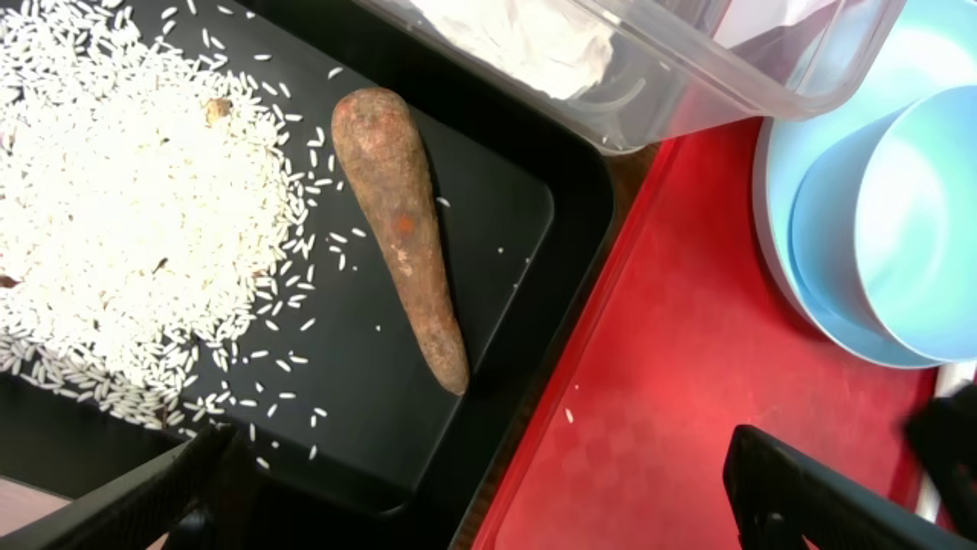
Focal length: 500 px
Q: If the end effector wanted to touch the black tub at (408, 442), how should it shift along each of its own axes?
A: Left 3.4 centimetres, then down 8.7 centimetres, then forward 9.1 centimetres.
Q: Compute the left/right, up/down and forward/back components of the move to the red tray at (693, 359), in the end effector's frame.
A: Right 10.2 centimetres, then down 7.2 centimetres, then forward 13.1 centimetres.
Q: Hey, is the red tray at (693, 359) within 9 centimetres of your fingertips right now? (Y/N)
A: N.
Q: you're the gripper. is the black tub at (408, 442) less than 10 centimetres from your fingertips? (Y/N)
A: N.
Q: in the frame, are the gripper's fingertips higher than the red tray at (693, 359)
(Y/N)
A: N.
